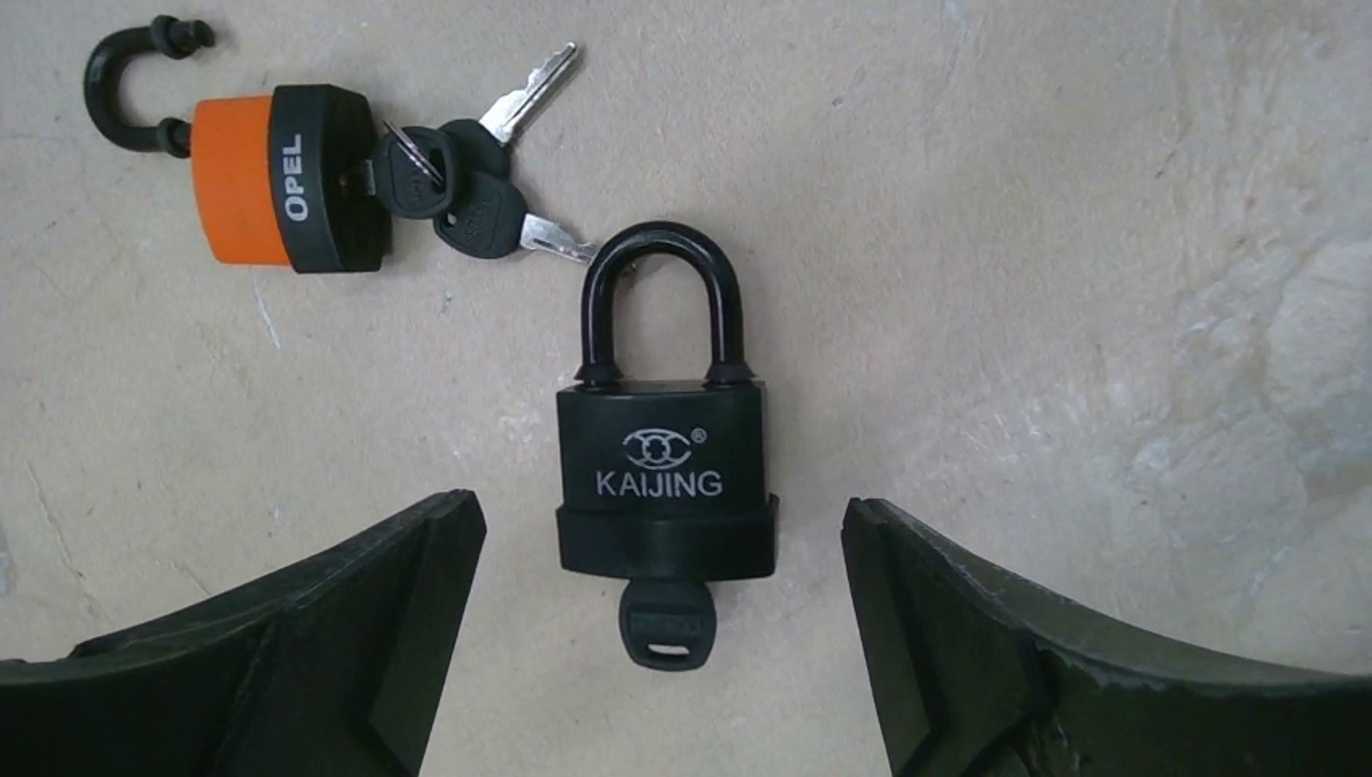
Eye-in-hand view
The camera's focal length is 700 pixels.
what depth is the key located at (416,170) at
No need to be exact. 0.17 m
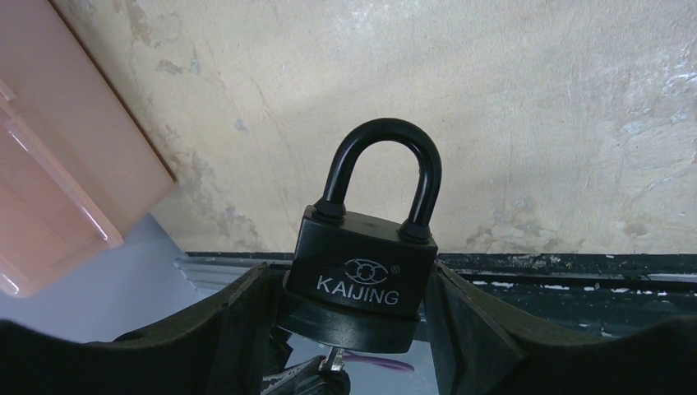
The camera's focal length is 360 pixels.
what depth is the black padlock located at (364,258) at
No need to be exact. 0.13 m
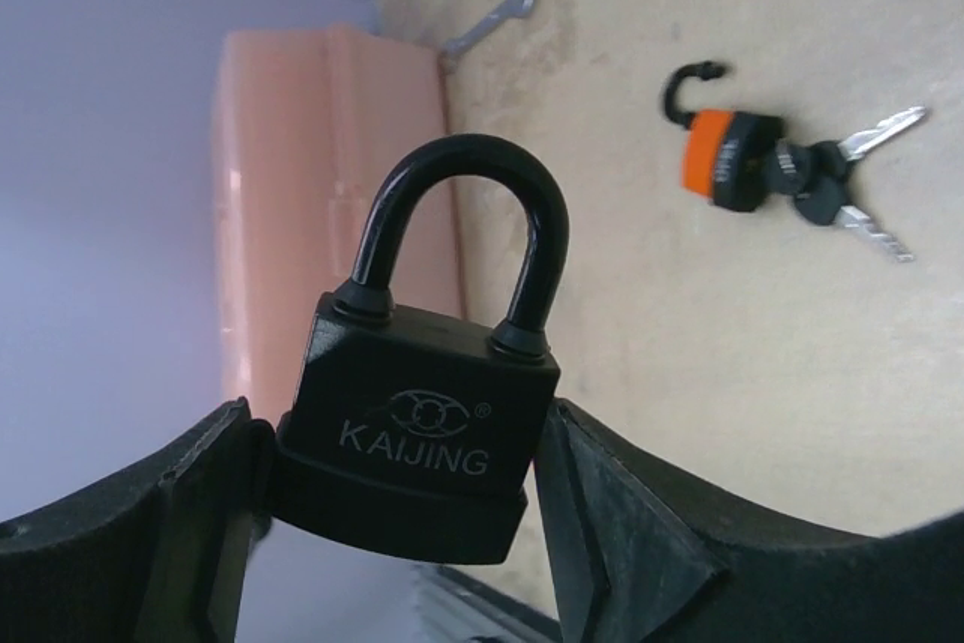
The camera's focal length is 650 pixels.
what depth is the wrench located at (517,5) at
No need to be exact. 0.51 m
